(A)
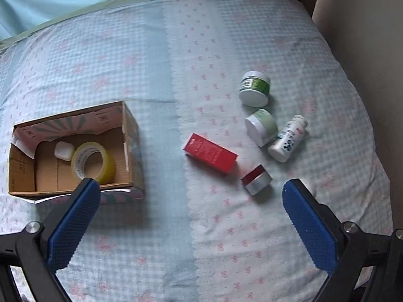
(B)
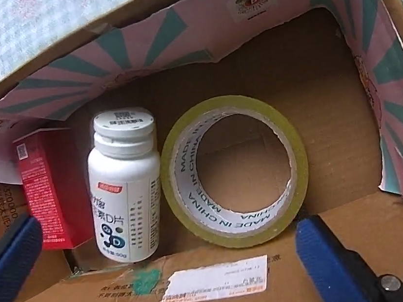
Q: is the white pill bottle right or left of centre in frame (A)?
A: right
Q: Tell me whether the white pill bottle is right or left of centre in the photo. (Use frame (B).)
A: left
